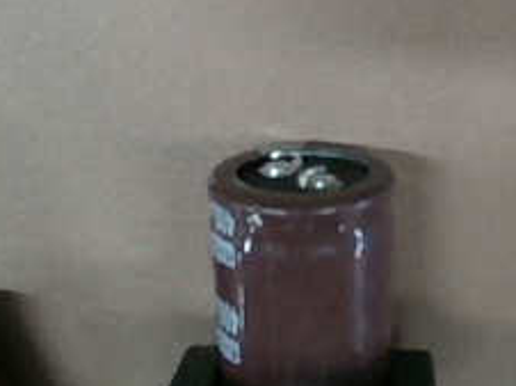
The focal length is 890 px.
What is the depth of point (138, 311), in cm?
16.9
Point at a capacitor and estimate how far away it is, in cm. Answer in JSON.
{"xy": [300, 211], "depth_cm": 13.6}
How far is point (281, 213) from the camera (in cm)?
13.6
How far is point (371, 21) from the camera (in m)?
0.149
